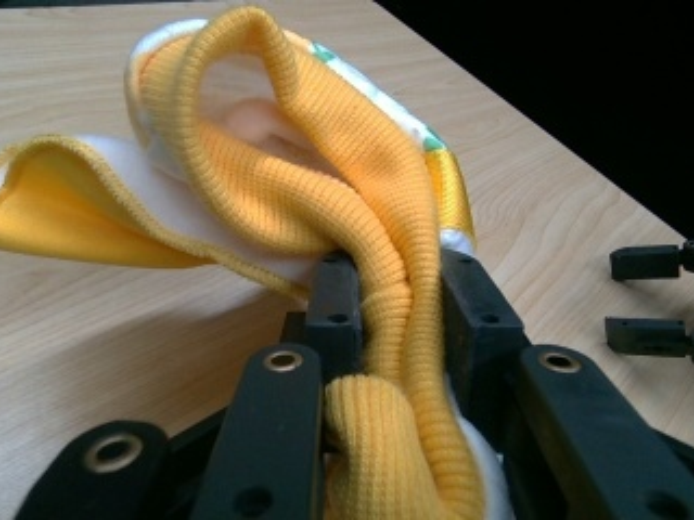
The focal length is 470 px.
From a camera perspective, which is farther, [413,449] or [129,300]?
[129,300]

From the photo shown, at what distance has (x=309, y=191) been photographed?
0.098 m

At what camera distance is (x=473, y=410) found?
80mm

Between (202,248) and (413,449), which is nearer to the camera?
(413,449)

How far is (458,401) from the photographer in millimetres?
83

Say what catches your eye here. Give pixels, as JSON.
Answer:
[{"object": "knit band", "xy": [365, 204]}]

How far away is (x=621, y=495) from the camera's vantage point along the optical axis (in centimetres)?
4.8

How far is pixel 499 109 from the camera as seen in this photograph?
44.8 centimetres

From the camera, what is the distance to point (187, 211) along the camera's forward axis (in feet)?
0.348

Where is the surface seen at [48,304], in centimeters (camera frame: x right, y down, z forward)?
(-13.1, 1.9, 20.5)

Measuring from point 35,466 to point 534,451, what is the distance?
0.175 metres

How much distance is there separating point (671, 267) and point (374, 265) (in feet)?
0.977

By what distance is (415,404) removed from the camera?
0.083 m

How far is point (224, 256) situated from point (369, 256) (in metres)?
0.037

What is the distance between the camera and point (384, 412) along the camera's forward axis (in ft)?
0.239

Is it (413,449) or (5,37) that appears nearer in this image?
(413,449)

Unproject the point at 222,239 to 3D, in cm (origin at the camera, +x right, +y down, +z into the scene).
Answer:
(-2.9, -0.5, 11.0)

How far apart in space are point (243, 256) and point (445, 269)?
0.158 feet
